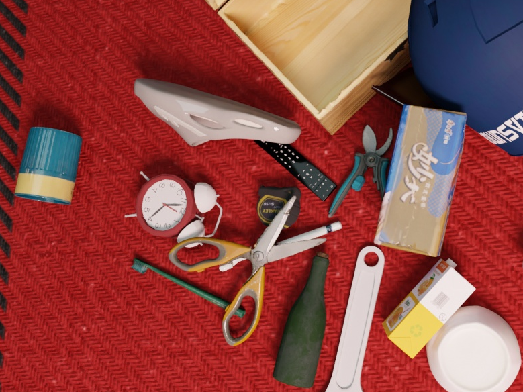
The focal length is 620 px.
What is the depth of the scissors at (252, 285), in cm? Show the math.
Edge pixels: (187, 271), (294, 197)
Real span parallel to the image plane ≈ 17.8 cm
Span in the image = √((294 − 187)² + (271 − 197)²) = 130 px
Depth = focal length × real span ÷ span in the image = 620 × 17.8 ÷ 130 = 84.9 cm
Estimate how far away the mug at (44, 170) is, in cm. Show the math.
Edge pixels: (56, 129), (42, 201)
Real span parallel to the image plane ≈ 11.4 cm
Span in the image = √((56 − 42)² + (201 − 129)²) = 73 px
Depth = focal length × real span ÷ span in the image = 620 × 11.4 ÷ 73 = 96.8 cm
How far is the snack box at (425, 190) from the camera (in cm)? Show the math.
Edge pixels: (437, 109), (406, 251)
Real span parallel to the image plane ≈ 17.3 cm
Span in the image = √((437 − 406)² + (251 − 109)²) = 145 px
Depth = focal length × real span ÷ span in the image = 620 × 17.3 ÷ 145 = 74.0 cm
